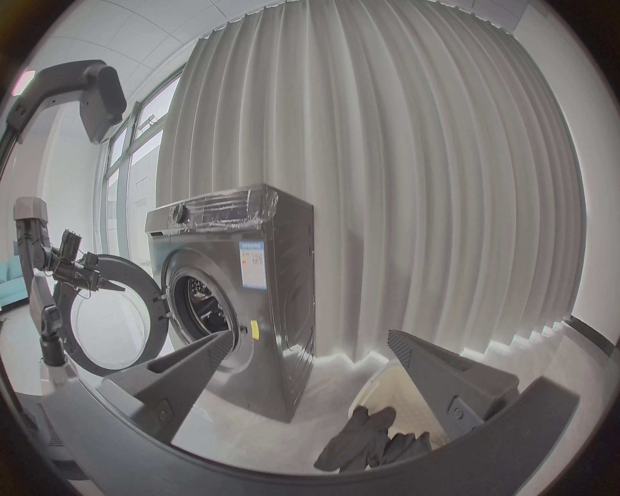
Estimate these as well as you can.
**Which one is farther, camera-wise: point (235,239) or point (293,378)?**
Point (293,378).

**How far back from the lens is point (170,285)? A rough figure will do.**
498 millimeters.

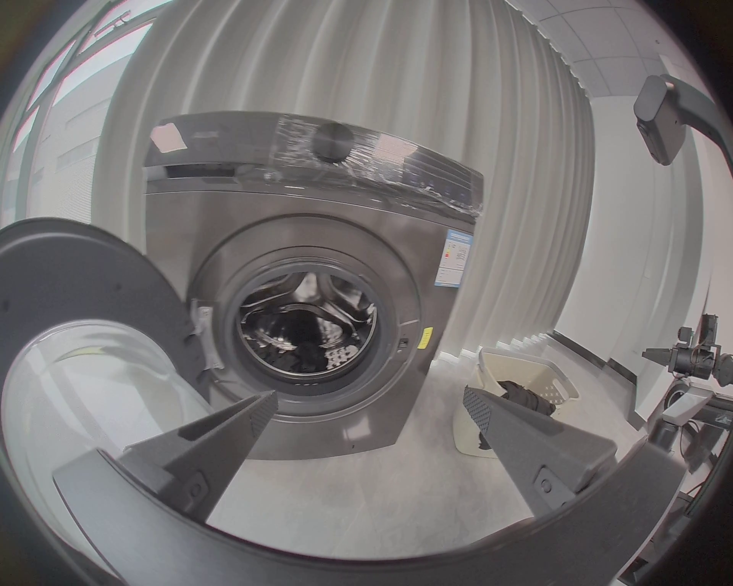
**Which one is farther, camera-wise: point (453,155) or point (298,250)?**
Point (453,155).

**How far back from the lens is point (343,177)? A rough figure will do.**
248 millimeters.

